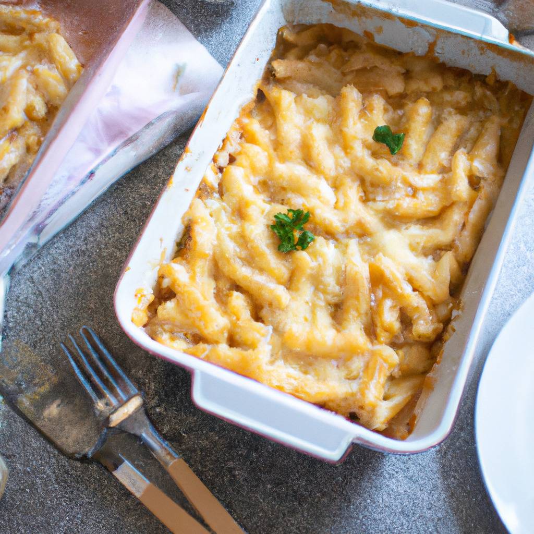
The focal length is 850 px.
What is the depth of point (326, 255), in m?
0.508
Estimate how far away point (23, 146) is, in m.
0.543
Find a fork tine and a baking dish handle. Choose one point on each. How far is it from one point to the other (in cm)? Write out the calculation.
Fork tine: at (103, 368), depth ≈ 55.9 cm
Baking dish handle: at (273, 415), depth ≈ 48.7 cm
Offset across the image ≈ 11.3 cm
Depth offset = 55.9 - 48.7 = 7.2 cm
Total distance = √(offset across the image² + depth offset²) = √(11.3² + 7.2²) = 13.4 cm
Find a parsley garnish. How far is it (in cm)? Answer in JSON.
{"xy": [290, 229], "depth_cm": 50.7}
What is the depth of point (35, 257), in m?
0.597
